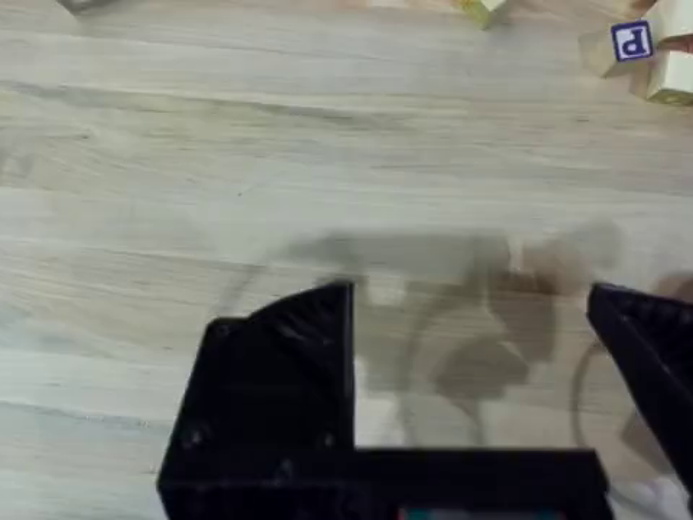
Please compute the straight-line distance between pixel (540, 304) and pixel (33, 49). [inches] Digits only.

18.9

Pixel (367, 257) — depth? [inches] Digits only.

17.0

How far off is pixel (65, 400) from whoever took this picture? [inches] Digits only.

17.3

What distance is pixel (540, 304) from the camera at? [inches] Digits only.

16.7

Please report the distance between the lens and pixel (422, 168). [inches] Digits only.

17.1

